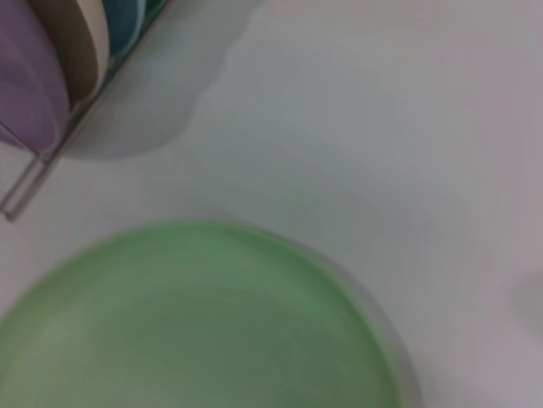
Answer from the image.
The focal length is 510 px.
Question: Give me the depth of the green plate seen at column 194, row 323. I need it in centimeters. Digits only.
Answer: 24.4

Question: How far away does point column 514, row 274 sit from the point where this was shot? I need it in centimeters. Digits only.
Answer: 23.3

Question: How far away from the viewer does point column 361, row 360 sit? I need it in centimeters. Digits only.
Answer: 22.5

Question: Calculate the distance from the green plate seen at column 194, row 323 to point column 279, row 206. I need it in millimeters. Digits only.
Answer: 72

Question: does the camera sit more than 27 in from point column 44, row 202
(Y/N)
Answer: N

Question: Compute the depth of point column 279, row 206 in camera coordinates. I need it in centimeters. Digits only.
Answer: 26.6

